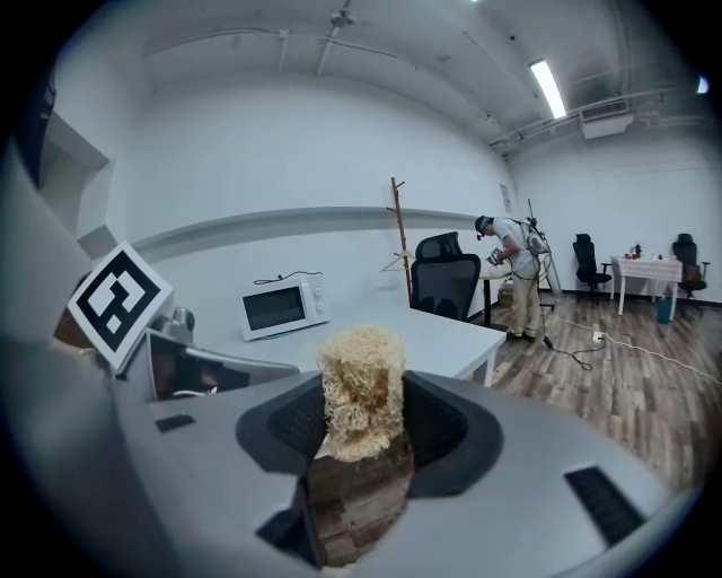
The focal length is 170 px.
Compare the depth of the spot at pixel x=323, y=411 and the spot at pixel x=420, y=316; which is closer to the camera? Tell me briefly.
The closer one is the spot at pixel x=323, y=411.
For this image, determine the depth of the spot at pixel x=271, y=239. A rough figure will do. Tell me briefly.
Roughly 114 cm.
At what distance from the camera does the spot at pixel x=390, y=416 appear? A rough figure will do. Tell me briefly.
Approximately 9 cm.
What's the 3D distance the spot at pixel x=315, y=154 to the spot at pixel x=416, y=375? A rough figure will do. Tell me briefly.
The distance is about 158 cm.
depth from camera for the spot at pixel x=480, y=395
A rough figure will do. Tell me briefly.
6 cm from the camera.
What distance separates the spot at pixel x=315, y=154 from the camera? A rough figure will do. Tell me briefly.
Approximately 112 cm.
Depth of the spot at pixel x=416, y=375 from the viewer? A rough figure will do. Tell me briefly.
Around 10 cm.
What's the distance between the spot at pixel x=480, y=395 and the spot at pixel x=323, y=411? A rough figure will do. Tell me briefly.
approx 9 cm
